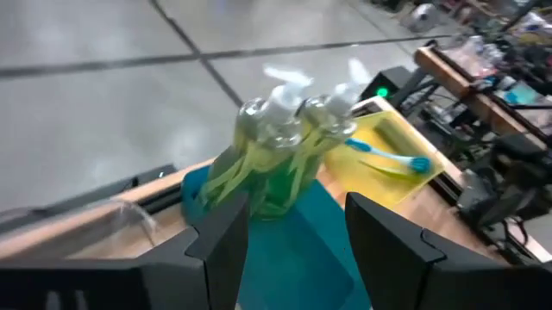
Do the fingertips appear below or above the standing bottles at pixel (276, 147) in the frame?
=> Below.
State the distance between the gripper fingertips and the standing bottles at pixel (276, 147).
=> About 140 mm.
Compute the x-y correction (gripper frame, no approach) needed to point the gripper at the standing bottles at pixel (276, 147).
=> Left 12 mm / down 21 mm.
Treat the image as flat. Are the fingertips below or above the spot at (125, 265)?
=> Above.
